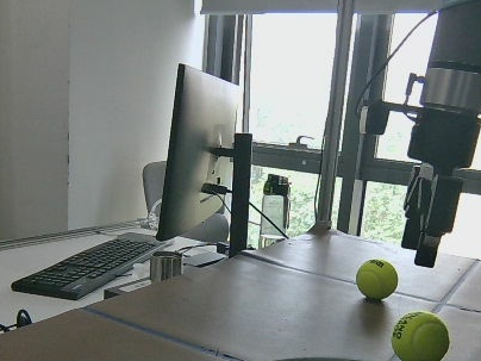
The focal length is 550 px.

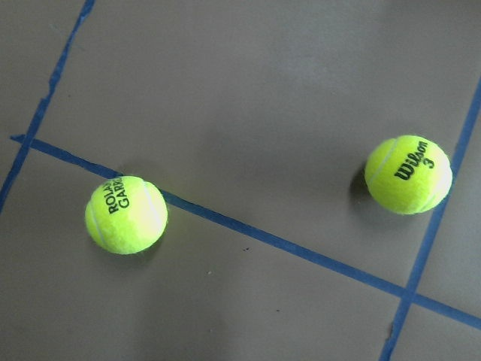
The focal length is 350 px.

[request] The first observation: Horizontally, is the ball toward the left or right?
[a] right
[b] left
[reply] a
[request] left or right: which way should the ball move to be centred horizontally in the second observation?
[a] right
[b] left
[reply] a
